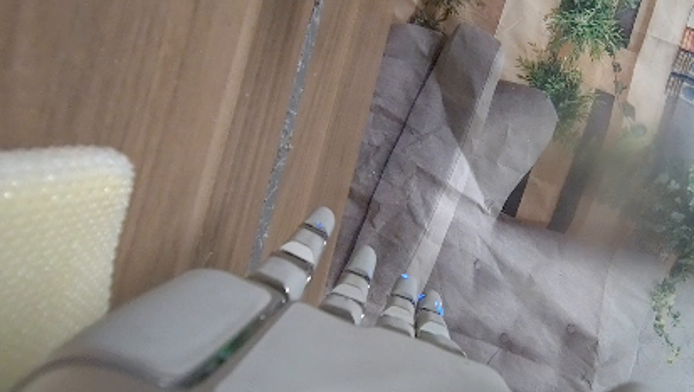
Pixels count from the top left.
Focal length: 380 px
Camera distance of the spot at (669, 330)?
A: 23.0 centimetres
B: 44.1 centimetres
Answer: B
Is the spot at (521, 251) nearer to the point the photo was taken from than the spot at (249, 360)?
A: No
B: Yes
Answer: A
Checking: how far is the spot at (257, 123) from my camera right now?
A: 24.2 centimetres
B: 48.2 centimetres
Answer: A
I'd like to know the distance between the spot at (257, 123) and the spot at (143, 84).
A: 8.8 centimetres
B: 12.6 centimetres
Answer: A
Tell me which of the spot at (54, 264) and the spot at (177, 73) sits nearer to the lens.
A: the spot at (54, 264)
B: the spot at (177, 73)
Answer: A
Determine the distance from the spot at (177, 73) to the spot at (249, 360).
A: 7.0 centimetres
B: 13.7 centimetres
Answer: B
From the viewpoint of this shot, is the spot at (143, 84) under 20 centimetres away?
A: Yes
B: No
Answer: A
